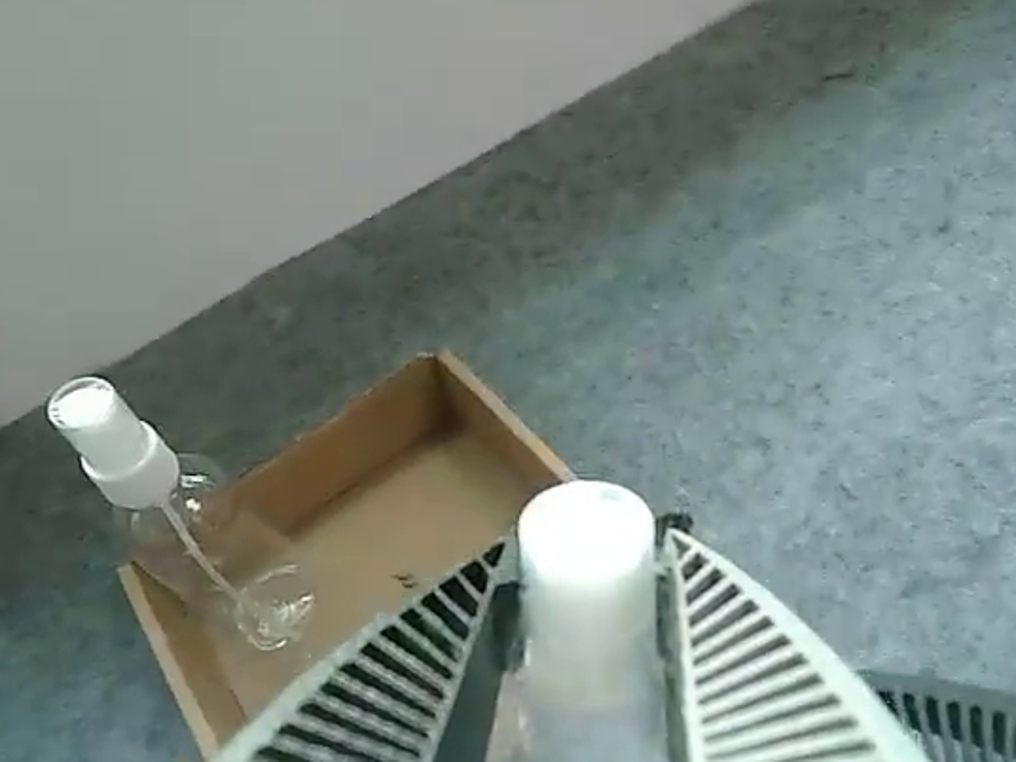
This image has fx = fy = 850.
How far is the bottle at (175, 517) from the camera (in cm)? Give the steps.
Real size ≈ 3.9 cm
Endpoints: (133, 560), (220, 473)
Size in the image = √((220 − 133)² + (560 − 473)²) = 123 px
Depth = focal length × real size / size in the image = 850 × 3.9 / 123 = 27.0 cm
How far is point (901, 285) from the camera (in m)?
0.40
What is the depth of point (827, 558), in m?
0.33
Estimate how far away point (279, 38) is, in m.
0.40
